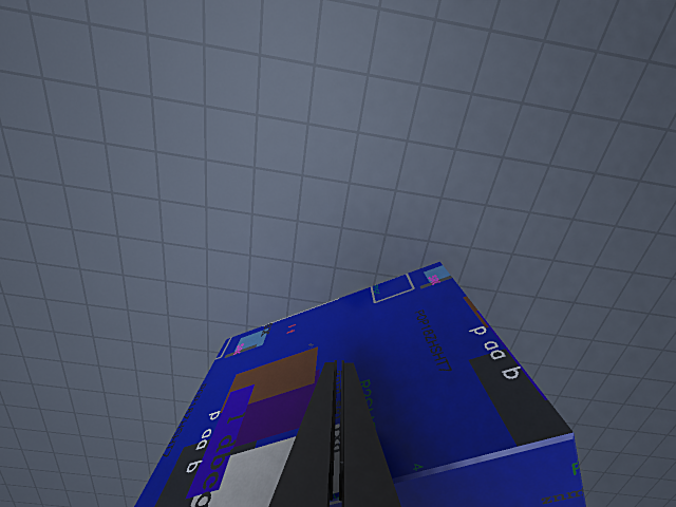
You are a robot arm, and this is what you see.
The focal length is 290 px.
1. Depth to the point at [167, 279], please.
16.5 cm
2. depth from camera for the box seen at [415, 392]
9.4 cm
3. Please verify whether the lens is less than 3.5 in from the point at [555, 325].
no
